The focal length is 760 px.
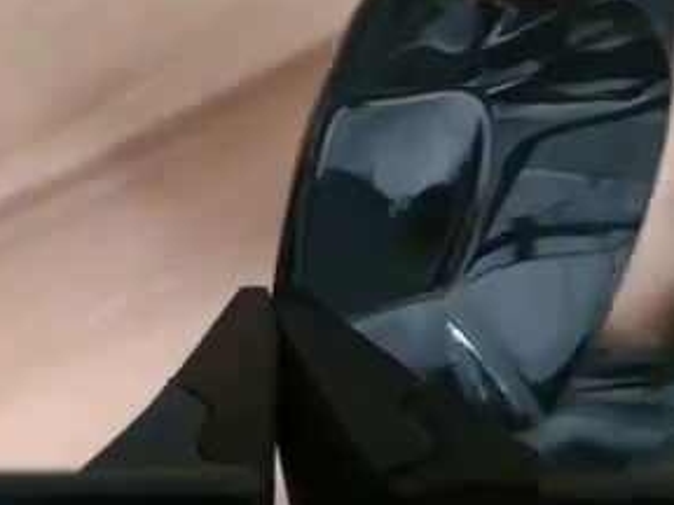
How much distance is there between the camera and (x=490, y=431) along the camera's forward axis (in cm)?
7.0

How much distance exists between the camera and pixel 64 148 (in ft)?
0.489

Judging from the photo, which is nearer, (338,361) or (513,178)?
(338,361)

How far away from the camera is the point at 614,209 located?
14.9 cm

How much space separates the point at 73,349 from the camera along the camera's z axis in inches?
6.69

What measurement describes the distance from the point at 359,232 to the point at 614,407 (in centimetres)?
15.9

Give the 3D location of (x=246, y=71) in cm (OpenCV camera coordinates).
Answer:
(-2.0, -3.9, 16.1)

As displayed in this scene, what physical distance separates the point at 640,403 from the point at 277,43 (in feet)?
0.549

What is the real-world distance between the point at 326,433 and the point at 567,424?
6.99 inches

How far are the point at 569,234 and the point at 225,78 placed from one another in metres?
0.074

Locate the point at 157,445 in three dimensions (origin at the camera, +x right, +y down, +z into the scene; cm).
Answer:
(-1.5, 1.6, 6.2)

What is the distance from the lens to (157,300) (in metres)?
0.174

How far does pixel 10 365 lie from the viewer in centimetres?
16.4

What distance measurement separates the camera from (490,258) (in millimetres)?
136

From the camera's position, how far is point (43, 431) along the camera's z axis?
0.575 feet

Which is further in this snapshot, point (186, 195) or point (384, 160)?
point (186, 195)

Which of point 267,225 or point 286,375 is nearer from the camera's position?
point 286,375
